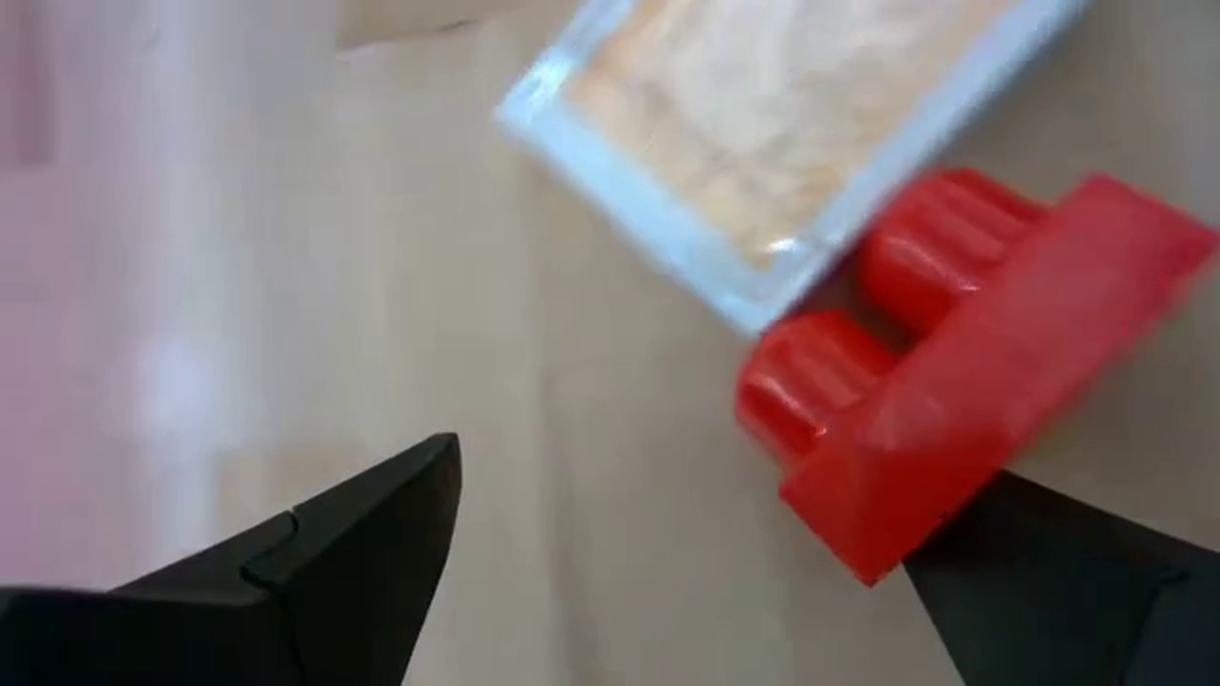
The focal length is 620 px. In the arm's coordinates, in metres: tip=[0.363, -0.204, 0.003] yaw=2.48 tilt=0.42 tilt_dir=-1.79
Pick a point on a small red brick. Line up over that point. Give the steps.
Small red brick: at (954, 382)
Going straight down, the gripper lands at: (681, 444)
Gap right in the picture ≈ 0.037 m
Gap up in the picture ≈ 0.014 m
Picture right, in the arm's axes = (cos(yaw), sin(yaw)) = (cos(2.48), sin(2.48)) = (-0.789, 0.614)
Picture up, in the arm's axes = (-sin(yaw), cos(yaw)) = (-0.614, -0.789)
Move = gap right × picture right + gap up × picture up = 0.037 × (-0.789, 0.614) + 0.014 × (-0.614, -0.789) = (-0.038, 0.012) m
Goal = tip + move = (0.363, -0.204) + (-0.038, 0.012) = (0.325, -0.192) m
Length of the move = √((-0.038)² + 0.012²) = 0.040 m
Lined up to begin with (within 0.02 m)? 0.040 ≥ 0.02, so no
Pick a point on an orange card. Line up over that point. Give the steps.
Orange card: at (782, 132)
Going straight down, the gripper lands at: (681, 444)
Gap right in the picture ≈ 0.020 m
Gap up in the picture ≈ 0.056 m
Picture right, in the arm's axes = (cos(yaw), sin(yaw)) = (cos(2.48), sin(2.48)) = (-0.789, 0.614)
Picture up, in the arm's axes = (-sin(yaw), cos(yaw)) = (-0.614, -0.789)
Move = gap right × picture right + gap up × picture up = 0.020 × (-0.789, 0.614) + 0.056 × (-0.614, -0.789) = (-0.050, -0.032) m
Goal = tip + move = (0.363, -0.204) + (-0.050, -0.032) = (0.313, -0.236) m
Length of the move = √((-0.050)² + (-0.032)²) = 0.059 m
Lined up to begin with (within 0.02 m)? 0.059 ≥ 0.02, so no
